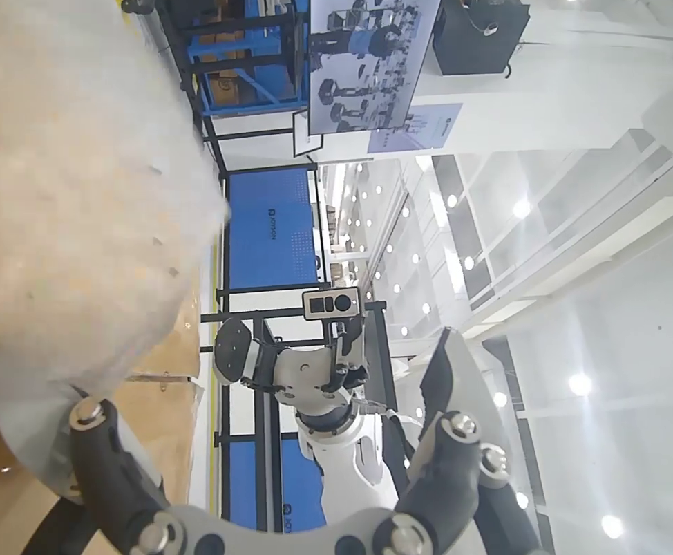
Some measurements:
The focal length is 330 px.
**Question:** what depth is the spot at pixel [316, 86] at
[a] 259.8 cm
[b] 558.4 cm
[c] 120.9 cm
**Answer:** a

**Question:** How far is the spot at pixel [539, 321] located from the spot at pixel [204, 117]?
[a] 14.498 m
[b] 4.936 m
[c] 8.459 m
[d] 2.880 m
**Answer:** b

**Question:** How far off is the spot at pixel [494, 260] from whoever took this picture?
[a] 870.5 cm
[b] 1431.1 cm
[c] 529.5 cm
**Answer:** c

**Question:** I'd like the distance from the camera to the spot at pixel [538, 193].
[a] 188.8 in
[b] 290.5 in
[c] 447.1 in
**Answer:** a

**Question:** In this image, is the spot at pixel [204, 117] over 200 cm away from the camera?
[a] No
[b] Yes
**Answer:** b

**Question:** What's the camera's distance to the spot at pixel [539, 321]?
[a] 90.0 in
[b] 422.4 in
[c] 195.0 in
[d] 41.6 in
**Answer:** c

